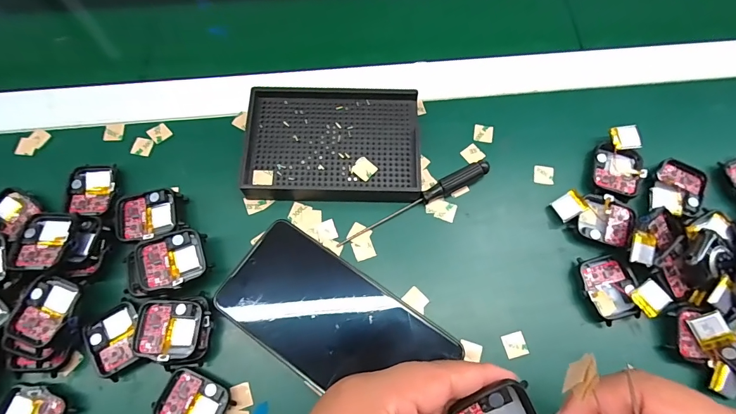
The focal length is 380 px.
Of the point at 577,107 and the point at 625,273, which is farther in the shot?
the point at 577,107

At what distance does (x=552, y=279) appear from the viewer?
286 millimetres

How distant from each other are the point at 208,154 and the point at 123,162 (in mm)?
66

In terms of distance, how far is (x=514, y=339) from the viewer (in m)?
0.272

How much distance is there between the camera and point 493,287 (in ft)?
0.937

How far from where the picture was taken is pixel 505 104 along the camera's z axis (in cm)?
33.6

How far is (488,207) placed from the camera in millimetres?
304

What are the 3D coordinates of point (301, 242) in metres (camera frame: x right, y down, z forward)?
(-0.050, 0.026, 0.286)

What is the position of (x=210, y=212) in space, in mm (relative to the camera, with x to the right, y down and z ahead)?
(-123, 4, 300)

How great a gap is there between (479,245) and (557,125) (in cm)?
13.2

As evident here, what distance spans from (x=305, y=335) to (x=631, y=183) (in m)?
0.274

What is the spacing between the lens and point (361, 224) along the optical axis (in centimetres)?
29.9

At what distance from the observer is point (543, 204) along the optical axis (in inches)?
12.03

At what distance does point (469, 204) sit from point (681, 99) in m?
0.221

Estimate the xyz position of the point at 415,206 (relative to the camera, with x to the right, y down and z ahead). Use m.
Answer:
(0.038, -0.001, 0.304)

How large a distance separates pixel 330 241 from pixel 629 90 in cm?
29.6

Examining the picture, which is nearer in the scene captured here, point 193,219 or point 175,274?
point 175,274

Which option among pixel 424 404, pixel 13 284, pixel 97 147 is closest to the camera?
pixel 424 404

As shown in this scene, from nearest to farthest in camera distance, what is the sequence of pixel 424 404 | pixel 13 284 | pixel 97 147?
pixel 424 404 < pixel 13 284 < pixel 97 147

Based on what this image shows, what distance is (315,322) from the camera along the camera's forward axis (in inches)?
10.40

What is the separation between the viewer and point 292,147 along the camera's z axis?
0.307 m

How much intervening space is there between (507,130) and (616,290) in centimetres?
14.8
